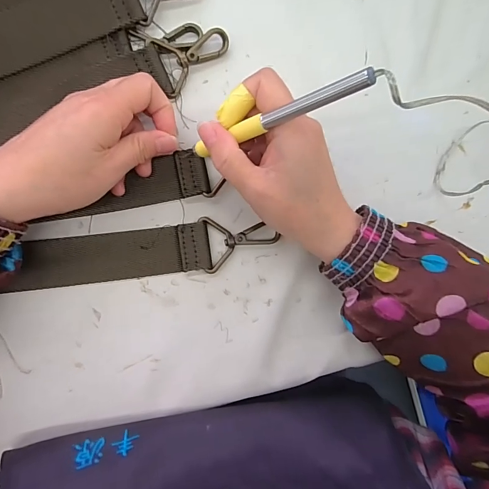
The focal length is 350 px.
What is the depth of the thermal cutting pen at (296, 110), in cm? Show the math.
Opposite edges: (194, 151), (375, 75)
True span across the line of sight ≈ 11.5 cm
Span in the image = √((375 − 194)² + (151 − 75)²) = 196 px
Distance = focal length × true span ÷ span in the image = 350 × 11.5 ÷ 196 = 20.5 cm
